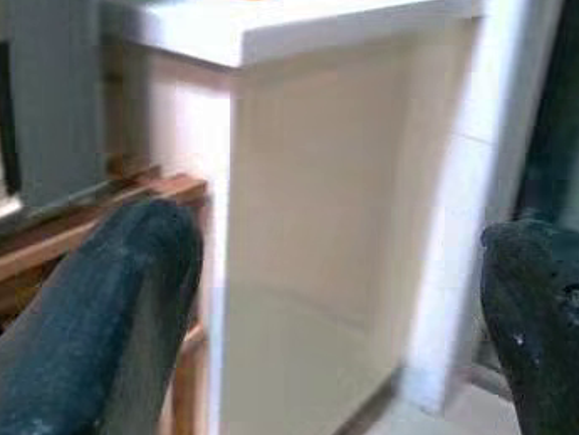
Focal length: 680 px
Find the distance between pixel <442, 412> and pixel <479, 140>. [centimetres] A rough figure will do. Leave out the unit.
55
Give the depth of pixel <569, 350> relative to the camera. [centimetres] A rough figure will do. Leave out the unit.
8
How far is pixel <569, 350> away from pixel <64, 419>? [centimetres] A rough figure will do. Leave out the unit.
5
